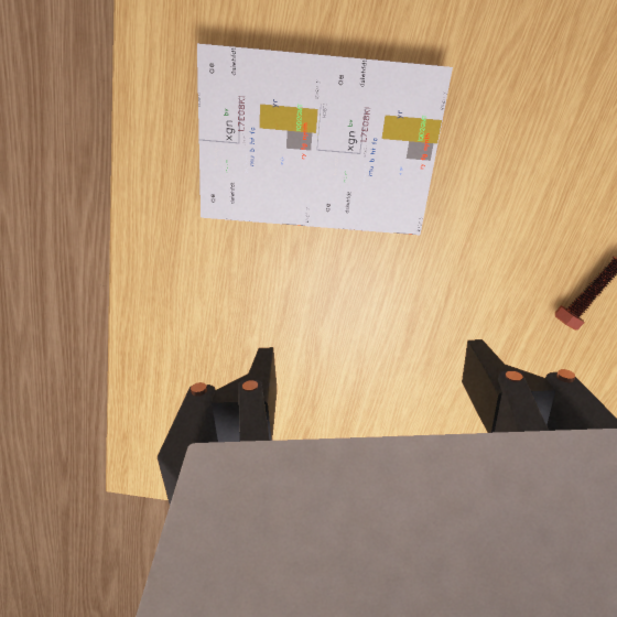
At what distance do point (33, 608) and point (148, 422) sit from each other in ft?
7.29

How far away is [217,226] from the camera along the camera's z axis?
1.422 ft

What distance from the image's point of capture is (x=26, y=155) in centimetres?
121.5

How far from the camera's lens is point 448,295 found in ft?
1.52

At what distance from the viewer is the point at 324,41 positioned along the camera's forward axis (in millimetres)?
367

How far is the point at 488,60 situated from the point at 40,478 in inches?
77.20

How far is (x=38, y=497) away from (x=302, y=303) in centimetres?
181.0

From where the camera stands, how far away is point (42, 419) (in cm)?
160.0

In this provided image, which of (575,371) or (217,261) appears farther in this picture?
(575,371)

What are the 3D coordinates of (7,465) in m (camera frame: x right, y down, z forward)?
(-1.108, 0.577, 1.695)

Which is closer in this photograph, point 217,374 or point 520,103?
point 520,103

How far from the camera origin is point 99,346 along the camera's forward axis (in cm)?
147.1

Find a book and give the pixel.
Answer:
(317,138)

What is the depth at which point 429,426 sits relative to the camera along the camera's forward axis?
538mm

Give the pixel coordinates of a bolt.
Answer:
(586,296)

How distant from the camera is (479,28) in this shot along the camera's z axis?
36.3 cm

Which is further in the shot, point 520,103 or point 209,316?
point 209,316

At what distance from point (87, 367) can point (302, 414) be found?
121.1 cm

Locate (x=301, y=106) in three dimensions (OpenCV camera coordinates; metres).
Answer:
(-0.006, -0.161, 0.367)
